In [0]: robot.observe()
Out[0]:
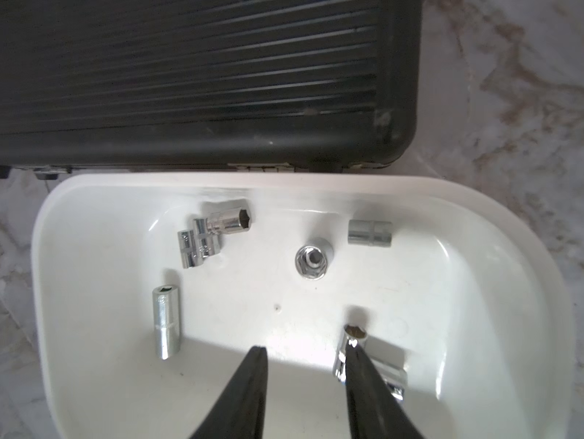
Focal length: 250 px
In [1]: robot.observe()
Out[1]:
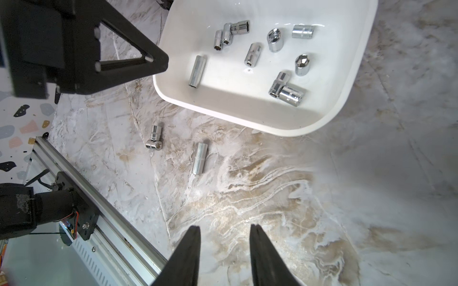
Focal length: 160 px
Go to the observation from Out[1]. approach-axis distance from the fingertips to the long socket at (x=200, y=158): 6.5in
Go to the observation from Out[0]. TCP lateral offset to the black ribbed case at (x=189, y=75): Left: 2.1in
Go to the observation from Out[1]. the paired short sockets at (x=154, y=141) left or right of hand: Left
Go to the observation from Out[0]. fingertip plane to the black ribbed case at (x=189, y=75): 2.3in
